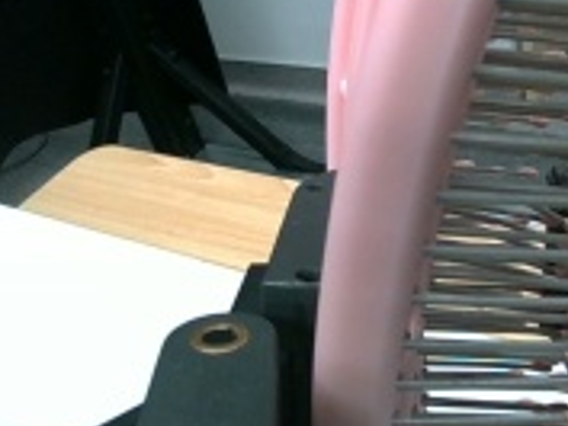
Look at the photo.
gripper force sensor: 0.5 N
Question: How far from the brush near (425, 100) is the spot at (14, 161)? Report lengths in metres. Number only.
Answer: 1.80

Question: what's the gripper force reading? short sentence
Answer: The gripper force reading is 0.5 N.

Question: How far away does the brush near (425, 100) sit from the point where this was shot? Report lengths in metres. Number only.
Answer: 0.06

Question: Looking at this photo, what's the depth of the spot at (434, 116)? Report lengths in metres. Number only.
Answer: 0.06

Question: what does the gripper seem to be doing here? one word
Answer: Grasping

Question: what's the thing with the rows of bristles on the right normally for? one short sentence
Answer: It is normally used for brushing hair.

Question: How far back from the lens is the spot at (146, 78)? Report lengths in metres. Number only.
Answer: 1.52

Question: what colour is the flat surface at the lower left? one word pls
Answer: White

